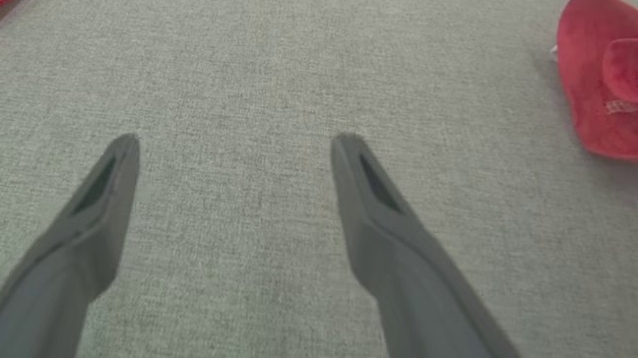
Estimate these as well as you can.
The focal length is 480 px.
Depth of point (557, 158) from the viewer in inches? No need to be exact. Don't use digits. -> nine inches
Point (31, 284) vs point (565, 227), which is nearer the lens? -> point (31, 284)
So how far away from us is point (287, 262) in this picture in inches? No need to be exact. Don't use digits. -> seven inches
